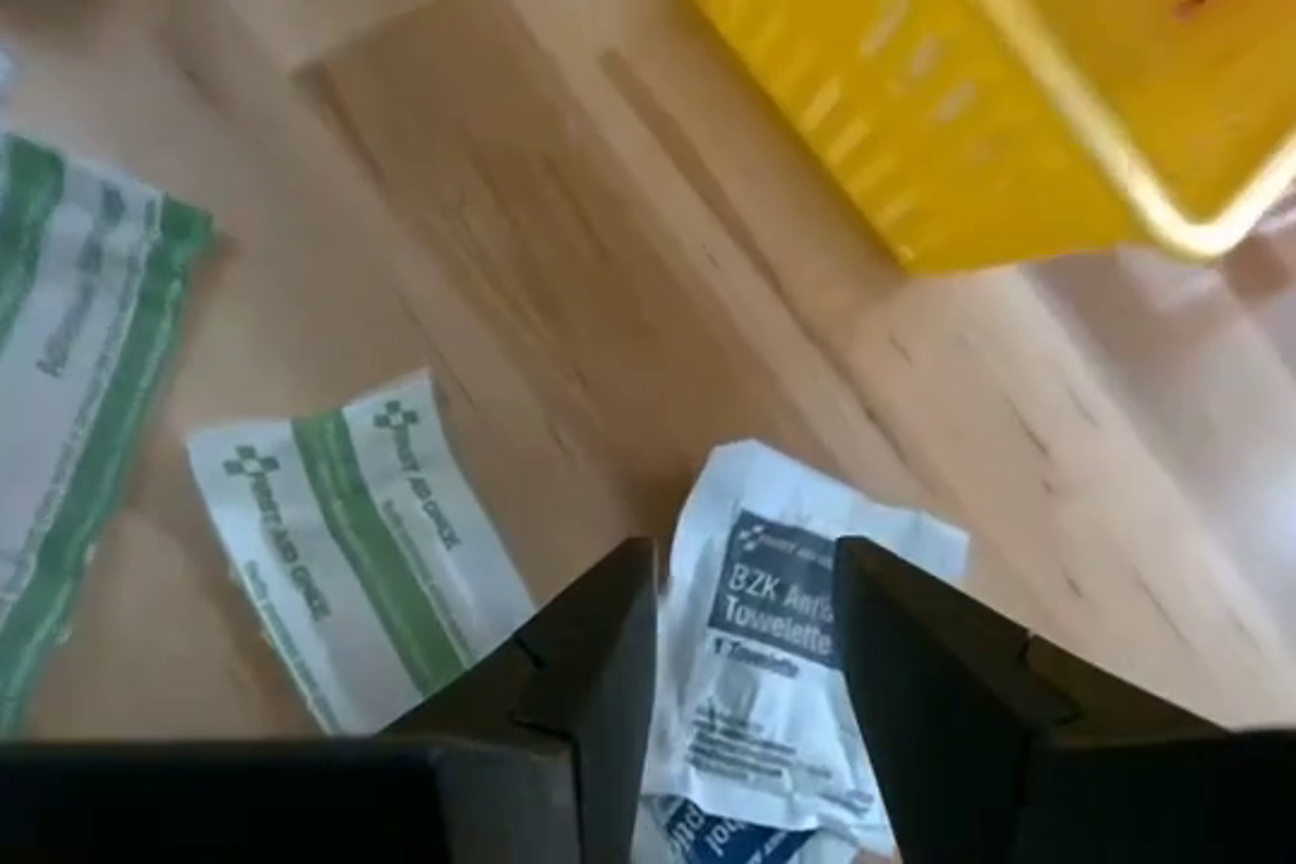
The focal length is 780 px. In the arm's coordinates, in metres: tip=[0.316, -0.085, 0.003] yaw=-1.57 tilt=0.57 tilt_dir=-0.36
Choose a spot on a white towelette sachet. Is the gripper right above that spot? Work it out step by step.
White towelette sachet: at (786, 630)
Spot straight below the gripper: (731, 566)
Gap right in the picture ≈ 0.009 m
Gap up in the picture ≈ -0.010 m
Picture right, in the arm's axes = (cos(yaw), sin(yaw)) = (cos(-1.57), sin(-1.57)) = (0.001, -1.000)
Picture up, in the arm's axes = (-sin(yaw), cos(yaw)) = (1.000, 0.001)
Move = gap right × picture right + gap up × picture up = 0.009 × (0.001, -1.000) + (-0.010) × (1.000, 0.001) = (-0.010, -0.009) m
Goal = tip + move = (0.316, -0.085) + (-0.010, -0.009) = (0.306, -0.094) m
Distance to move = √((-0.010)² + (-0.009)²) = 0.013 m
Lined up (within 0.02 m)? 0.013 < 0.02, so yes
